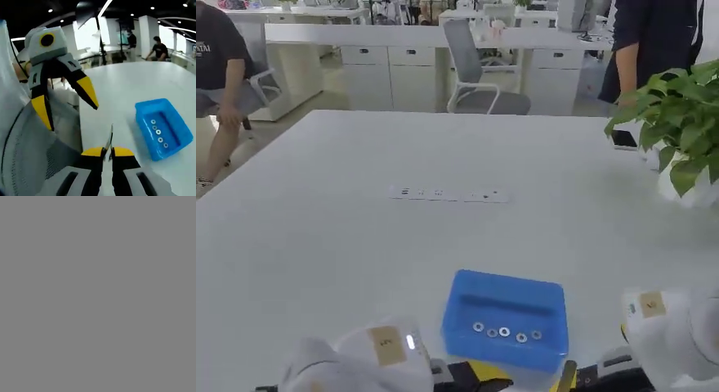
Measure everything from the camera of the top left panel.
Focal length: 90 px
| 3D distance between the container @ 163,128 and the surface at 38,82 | 312 mm. |
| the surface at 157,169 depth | 112 mm. |
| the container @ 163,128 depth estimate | 191 mm. |
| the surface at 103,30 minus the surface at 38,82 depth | 3046 mm. |
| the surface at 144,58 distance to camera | 3396 mm. |
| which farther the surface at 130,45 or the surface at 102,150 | The surface at 130,45. |
